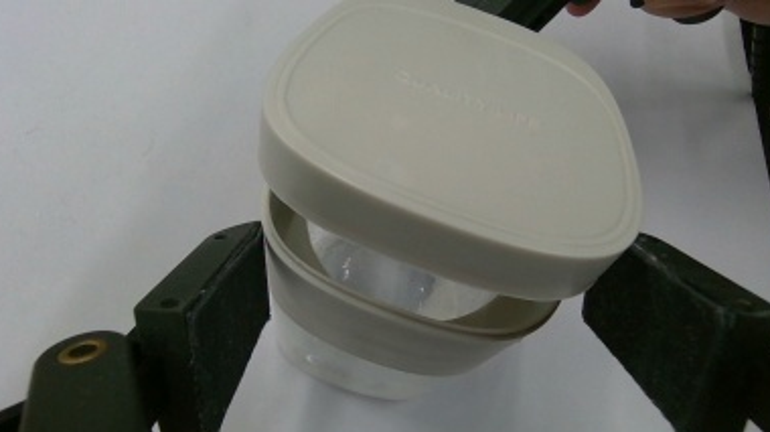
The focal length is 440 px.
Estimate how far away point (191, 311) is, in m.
0.069
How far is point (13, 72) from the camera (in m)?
0.219
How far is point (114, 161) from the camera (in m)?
0.207
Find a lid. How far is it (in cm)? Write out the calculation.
Location: (446, 151)
Endpoints: (274, 73), (638, 210)
Size in the image = sqrt((638 - 274)^2 + (210 - 73)^2) = 389 px
Actual size ≈ 6.8 cm
Depth = focal length * actual size / size in the image = 440 * 6.8 / 389 = 7.7 cm
